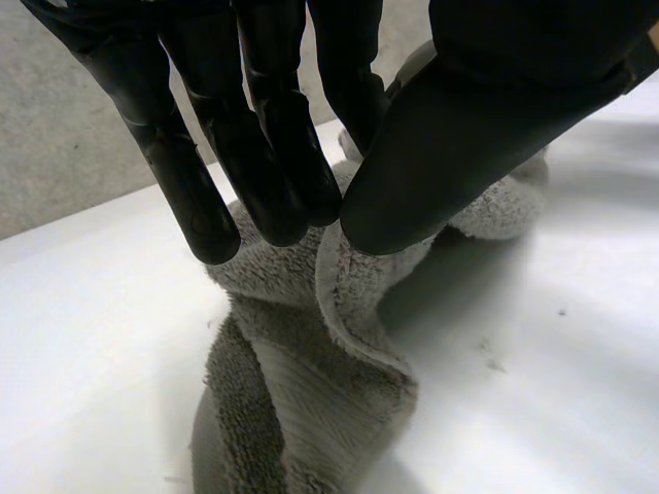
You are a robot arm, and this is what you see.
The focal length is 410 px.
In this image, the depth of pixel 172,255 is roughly 0.451 m.
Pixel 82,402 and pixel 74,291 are 0.198 m apart.
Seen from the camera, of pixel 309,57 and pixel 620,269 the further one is pixel 309,57.
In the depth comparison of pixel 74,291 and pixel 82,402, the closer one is pixel 82,402.
